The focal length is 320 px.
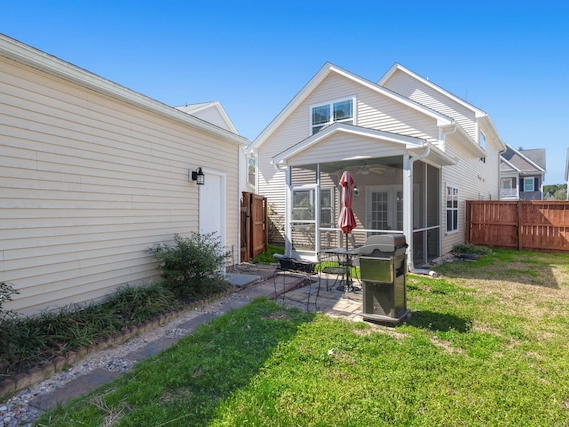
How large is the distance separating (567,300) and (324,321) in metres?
4.69

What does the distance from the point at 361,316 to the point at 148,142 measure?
4.78 metres

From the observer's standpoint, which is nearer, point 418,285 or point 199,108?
point 418,285

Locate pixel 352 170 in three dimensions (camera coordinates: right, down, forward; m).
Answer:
(2.41, -1.53, 11.34)

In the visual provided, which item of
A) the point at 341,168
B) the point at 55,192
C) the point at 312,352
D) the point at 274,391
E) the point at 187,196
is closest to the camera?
the point at 274,391

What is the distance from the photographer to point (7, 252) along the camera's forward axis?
12.8 ft

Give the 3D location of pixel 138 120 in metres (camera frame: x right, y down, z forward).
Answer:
(-2.59, -1.65, 5.76)

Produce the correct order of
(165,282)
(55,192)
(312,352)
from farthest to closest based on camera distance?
(165,282) > (55,192) > (312,352)

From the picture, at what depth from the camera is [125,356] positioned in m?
3.75

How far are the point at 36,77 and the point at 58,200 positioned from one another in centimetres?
162

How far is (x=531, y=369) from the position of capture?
126 inches

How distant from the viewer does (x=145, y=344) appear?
4094mm

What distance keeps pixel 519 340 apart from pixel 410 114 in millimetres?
8270

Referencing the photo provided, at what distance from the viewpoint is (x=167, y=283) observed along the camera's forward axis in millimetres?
5815

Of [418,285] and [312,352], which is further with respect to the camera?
[418,285]

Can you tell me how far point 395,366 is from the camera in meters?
3.24

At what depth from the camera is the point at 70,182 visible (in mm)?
4620

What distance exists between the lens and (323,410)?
2.56 meters

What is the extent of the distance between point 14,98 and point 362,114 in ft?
32.3

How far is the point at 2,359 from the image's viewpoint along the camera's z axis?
316 centimetres

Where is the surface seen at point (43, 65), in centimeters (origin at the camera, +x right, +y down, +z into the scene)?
(-312, -192, 422)

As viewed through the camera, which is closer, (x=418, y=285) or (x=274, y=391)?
(x=274, y=391)

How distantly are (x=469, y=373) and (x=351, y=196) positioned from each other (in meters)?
5.15
